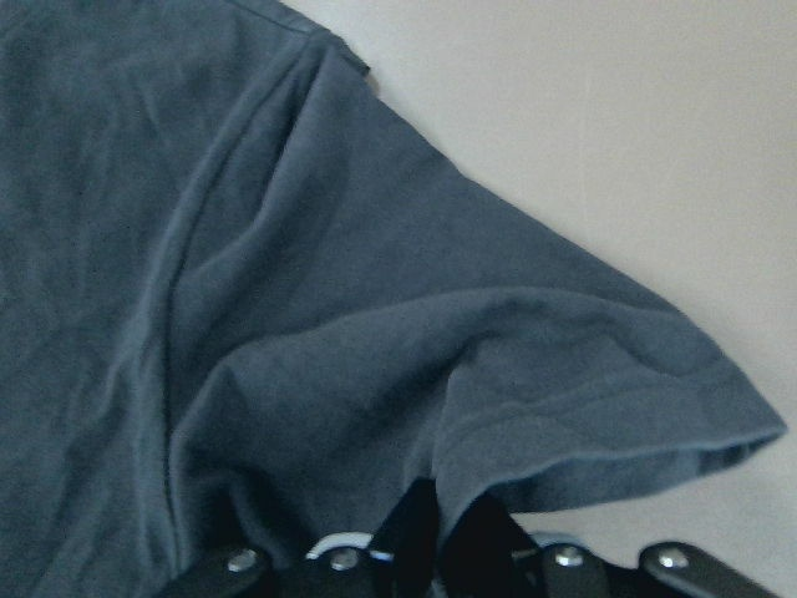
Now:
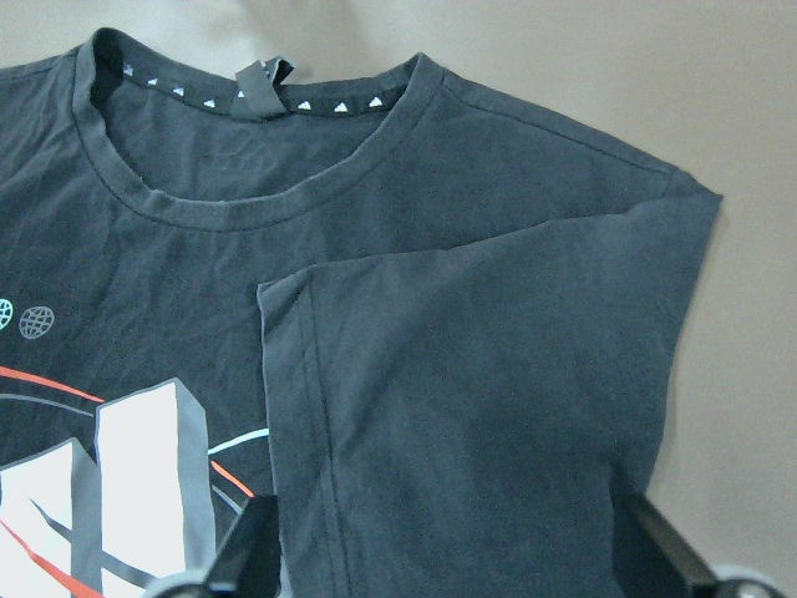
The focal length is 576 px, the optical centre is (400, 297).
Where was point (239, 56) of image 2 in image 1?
out of view
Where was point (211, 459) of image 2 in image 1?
out of view
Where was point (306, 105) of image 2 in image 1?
out of view
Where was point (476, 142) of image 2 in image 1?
out of view
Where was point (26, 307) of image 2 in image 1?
out of view
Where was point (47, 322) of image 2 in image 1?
out of view
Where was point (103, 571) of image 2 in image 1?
out of view
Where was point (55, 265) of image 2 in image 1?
out of view
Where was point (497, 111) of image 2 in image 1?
out of view
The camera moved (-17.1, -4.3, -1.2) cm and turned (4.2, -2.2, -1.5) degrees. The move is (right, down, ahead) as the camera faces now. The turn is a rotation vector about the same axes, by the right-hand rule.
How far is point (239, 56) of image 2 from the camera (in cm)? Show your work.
In image 1: out of view, so can't triangulate
Depth: about 32.4 cm
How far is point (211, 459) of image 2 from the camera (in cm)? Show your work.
In image 1: out of view, so can't triangulate
Depth: about 22.5 cm
